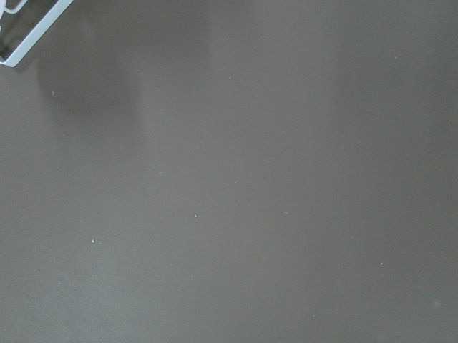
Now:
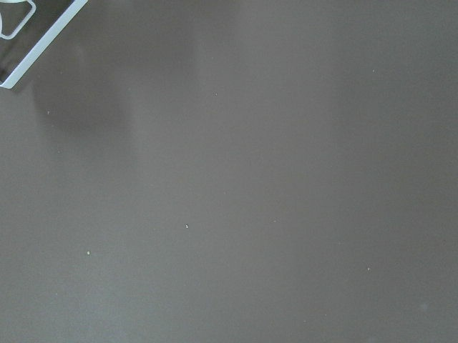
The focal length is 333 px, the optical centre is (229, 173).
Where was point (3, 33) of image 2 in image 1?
[6, 6]
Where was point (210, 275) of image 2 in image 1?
[219, 267]
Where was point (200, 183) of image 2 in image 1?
[210, 171]
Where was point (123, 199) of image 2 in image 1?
[130, 186]
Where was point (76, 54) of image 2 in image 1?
[84, 32]
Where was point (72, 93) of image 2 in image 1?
[79, 73]
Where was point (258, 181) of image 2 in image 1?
[271, 171]
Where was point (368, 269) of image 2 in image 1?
[382, 264]
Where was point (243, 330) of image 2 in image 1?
[251, 323]
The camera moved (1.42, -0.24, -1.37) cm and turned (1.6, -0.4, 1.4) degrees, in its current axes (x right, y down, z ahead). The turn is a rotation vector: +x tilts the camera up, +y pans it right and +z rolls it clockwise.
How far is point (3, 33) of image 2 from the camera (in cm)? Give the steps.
In image 1: (6, 6)
Lens distortion: small
Without the rotation = (6, 6) rotated by (-1.6, 0.4, -1.4) degrees = (8, 24)
Disparity in y = 24 - 33 = -9 px, too small to triangulate
Estimated depth ≈ 32.1 cm
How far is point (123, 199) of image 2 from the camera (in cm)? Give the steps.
In image 1: (130, 186)
Lens distortion: small
Without the rotation = (130, 186) rotated by (-1.6, 0.4, -1.4) degrees = (133, 198)
Disparity in x = 133 - 123 = 10 px
Pixels from centre = 133 - 229 = -96 px
Depth = (focal length × move right - pixels from centre × move ahead) / disparity = (333 × 1.42 - (-96) × (-1.37)) / 10 = (472.86 - 131.52) / 10 = 341.34 / 10 = 34.1 cm
